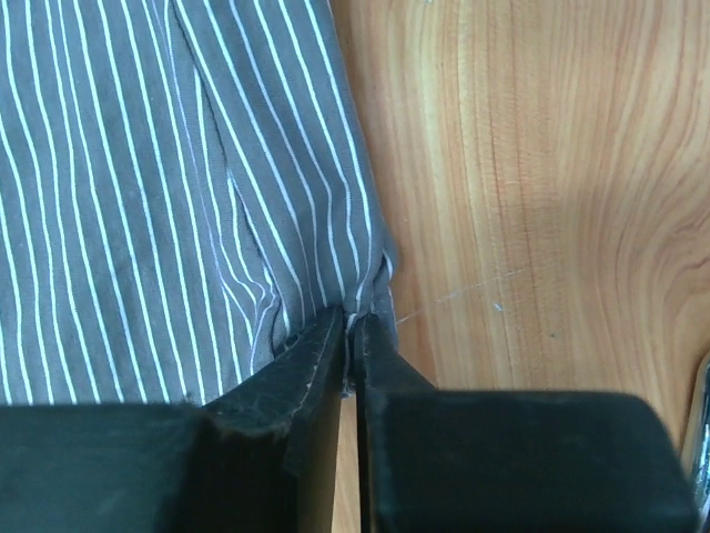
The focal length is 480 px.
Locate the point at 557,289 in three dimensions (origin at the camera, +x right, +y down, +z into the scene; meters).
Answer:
(0.063, 0.007, 0.145)

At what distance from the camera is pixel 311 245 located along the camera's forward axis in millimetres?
143

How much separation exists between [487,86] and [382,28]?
0.113 feet

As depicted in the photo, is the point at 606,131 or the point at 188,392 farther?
the point at 188,392

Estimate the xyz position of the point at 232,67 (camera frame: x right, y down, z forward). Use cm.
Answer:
(-3.4, -5.6, 13.4)

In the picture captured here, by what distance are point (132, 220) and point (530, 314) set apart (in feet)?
0.414

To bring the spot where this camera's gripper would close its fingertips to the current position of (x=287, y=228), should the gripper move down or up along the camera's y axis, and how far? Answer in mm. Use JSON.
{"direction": "up", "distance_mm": 28}

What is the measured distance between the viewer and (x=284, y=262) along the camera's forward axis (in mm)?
142

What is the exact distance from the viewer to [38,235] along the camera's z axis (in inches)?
5.92

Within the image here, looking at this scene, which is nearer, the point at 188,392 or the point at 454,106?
the point at 454,106

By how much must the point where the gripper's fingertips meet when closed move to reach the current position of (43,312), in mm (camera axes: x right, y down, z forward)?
(-99, -2, 6)

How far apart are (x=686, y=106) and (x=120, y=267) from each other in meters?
0.174

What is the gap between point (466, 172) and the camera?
0.141 meters

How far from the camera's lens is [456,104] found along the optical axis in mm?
137

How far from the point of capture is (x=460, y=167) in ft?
0.461

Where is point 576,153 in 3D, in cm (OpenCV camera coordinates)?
(6.5, -3.3, 13.6)

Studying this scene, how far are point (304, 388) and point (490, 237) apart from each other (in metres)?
0.082

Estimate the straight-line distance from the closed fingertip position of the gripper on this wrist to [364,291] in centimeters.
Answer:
1.1

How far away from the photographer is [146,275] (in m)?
0.150

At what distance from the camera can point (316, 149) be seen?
0.140 m

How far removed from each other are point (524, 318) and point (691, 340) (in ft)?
0.171

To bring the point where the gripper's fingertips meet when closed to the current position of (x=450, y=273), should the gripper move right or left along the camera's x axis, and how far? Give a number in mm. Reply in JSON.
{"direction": "right", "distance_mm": 31}

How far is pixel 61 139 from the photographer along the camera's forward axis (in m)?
0.143
